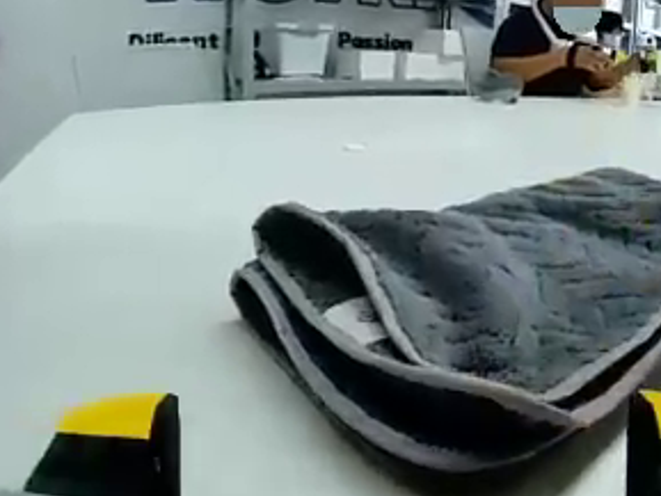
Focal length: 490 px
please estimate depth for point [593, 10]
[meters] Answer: 1.439 m.
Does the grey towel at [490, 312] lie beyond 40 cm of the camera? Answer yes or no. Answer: No.
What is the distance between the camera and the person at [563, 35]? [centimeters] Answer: 153.3 cm.
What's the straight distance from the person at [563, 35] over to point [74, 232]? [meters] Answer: 1.774 m.
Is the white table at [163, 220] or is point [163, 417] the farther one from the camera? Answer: The white table at [163, 220].
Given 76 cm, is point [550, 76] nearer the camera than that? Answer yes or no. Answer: No.
